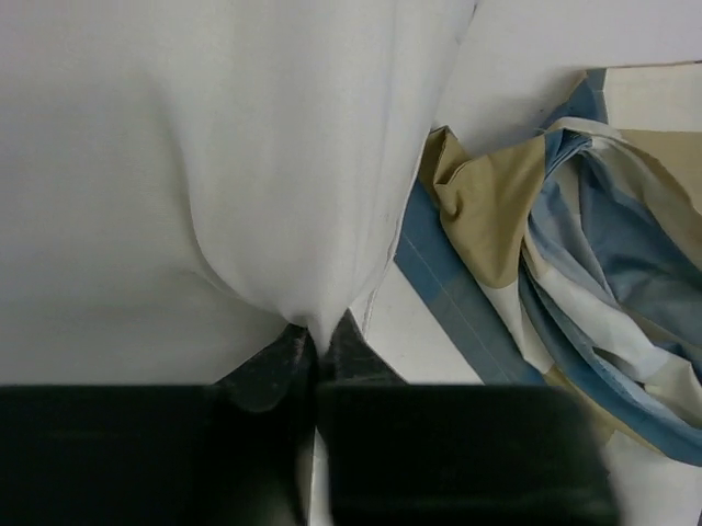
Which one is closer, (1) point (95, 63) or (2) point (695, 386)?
(1) point (95, 63)

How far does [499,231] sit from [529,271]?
4.4cm

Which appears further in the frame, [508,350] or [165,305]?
[508,350]

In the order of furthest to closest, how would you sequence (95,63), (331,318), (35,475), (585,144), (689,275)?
1. (689,275)
2. (585,144)
3. (95,63)
4. (331,318)
5. (35,475)

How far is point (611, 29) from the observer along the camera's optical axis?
0.39 meters

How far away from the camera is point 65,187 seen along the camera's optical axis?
24.8 centimetres

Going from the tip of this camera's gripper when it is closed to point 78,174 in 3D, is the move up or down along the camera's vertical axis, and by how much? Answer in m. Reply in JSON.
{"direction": "up", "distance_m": 0.070}

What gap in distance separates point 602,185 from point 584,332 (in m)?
0.14

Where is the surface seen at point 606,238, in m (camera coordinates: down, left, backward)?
(-0.028, -0.257, -0.417)

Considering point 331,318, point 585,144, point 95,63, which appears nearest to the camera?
point 331,318

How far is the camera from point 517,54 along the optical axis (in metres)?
0.36

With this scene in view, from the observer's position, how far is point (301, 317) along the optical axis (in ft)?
0.43

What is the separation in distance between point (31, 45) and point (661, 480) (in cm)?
80.1

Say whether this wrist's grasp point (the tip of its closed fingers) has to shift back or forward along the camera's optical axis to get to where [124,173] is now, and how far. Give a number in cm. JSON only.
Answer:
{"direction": "forward", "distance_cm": 9.7}

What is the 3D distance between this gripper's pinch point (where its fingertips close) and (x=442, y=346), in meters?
0.27

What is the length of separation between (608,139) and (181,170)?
0.32 m

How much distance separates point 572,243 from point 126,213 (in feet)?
1.16

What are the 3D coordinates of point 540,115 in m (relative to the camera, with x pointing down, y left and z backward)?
(-0.136, -0.176, -0.382)

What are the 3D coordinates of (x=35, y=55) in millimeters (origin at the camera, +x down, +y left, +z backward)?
(-114, 165, -229)

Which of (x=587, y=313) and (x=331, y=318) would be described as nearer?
(x=331, y=318)

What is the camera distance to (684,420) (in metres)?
0.39

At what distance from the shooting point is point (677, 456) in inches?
16.31

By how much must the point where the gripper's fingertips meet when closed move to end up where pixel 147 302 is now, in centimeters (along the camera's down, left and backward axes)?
(0.6, 11.7, -11.8)

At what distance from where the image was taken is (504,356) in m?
0.42

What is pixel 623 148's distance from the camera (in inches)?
13.40

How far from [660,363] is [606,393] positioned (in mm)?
54

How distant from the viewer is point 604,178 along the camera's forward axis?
1.248ft
